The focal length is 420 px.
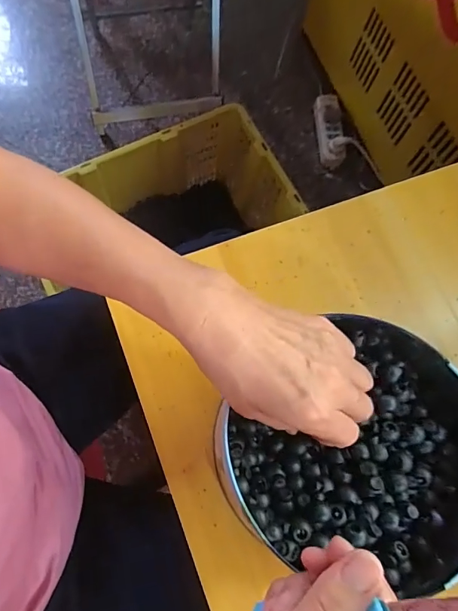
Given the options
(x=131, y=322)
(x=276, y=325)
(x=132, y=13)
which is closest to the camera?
(x=276, y=325)

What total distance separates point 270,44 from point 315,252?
135.3cm

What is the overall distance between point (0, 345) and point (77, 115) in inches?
33.61

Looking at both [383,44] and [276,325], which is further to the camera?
[383,44]

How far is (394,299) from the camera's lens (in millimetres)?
425

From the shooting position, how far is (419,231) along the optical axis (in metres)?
0.451

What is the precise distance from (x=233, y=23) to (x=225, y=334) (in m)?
1.521

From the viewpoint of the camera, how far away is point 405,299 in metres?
0.426

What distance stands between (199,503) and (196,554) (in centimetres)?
3.9

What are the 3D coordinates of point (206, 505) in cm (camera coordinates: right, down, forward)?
(-2.1, 17.0, 34.0)

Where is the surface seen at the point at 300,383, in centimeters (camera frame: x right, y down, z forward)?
(4.1, 4.9, 26.1)

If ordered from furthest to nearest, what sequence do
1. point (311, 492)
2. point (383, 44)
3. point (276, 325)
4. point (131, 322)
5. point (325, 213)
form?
point (383, 44)
point (325, 213)
point (131, 322)
point (311, 492)
point (276, 325)

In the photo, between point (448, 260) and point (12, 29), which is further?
point (12, 29)

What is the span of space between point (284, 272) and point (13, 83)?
3.791 feet

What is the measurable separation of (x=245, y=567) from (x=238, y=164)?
2.620ft

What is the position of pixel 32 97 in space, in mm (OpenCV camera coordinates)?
(-545, -561, 1123)

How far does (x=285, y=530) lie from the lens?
0.959 ft

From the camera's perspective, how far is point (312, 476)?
31.8 centimetres

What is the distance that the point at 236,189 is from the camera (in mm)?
985

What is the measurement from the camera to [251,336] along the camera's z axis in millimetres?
260

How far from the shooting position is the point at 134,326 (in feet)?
1.266

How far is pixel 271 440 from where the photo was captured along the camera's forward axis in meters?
0.332
